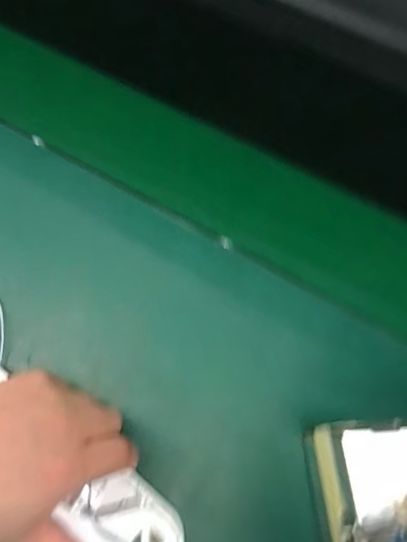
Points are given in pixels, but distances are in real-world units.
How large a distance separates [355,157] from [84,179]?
1.005 metres

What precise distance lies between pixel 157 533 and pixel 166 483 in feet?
0.127

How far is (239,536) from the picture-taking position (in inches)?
14.03

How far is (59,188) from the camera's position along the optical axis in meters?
0.436

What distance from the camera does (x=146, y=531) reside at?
0.321 m

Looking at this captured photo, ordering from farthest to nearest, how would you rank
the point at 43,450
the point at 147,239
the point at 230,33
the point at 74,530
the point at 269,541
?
the point at 230,33 → the point at 147,239 → the point at 269,541 → the point at 74,530 → the point at 43,450

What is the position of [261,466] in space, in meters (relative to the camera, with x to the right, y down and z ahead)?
(0.044, 0.145, 0.368)

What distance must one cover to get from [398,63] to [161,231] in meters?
0.864

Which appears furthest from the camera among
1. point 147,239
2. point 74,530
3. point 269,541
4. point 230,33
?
point 230,33

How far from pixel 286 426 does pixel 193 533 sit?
0.103 m

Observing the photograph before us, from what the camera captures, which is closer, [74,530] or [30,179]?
[74,530]

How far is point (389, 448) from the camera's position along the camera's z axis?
1.031 ft

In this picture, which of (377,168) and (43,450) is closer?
(43,450)

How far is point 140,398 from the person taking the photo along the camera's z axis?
1.234 ft

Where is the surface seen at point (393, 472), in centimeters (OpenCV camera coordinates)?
(12.3, 12.4, 31.1)

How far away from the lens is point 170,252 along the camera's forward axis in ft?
1.369

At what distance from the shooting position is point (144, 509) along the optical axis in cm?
32.5

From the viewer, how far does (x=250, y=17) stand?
1.001 metres

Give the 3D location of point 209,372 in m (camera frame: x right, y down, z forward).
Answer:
(0.003, 0.079, 0.385)

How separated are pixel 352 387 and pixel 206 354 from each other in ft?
0.412

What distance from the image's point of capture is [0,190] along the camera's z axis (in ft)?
1.405

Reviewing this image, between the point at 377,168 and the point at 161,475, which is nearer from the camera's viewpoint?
the point at 161,475

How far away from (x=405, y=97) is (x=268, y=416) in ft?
3.237
